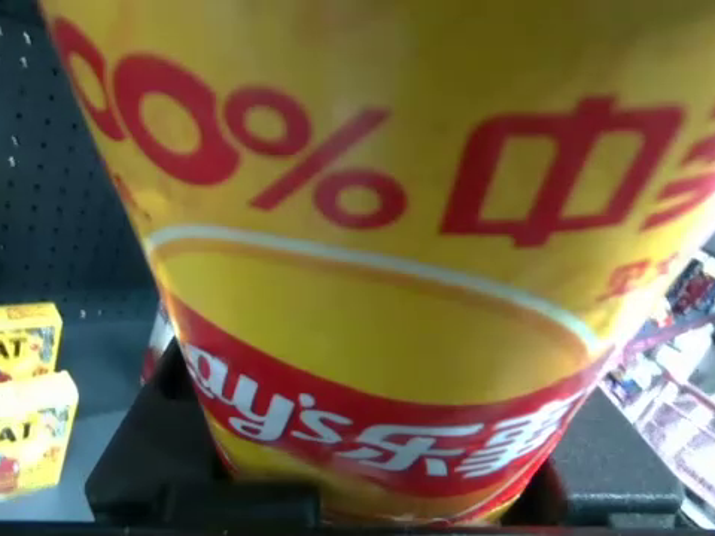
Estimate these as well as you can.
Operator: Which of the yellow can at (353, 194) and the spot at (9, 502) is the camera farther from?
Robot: The spot at (9, 502)
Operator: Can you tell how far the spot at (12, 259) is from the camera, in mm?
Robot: 500 mm
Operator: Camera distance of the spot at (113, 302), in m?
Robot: 0.603 m
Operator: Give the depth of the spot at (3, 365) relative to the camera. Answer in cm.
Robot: 41.3 cm
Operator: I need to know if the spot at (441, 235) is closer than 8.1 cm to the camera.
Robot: Yes
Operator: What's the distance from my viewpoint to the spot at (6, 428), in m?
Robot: 0.343 m
